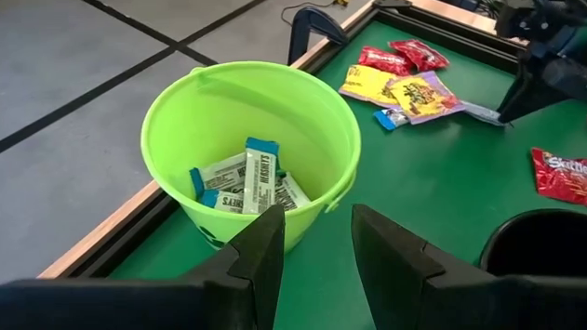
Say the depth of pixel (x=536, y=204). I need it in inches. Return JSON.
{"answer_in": 13.0}
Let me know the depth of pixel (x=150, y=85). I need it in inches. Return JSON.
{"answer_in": 65.6}
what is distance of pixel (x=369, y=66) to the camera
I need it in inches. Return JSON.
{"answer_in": 18.0}
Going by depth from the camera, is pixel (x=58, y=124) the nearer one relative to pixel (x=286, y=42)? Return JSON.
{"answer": true}
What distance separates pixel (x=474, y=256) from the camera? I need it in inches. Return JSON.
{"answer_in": 11.3}
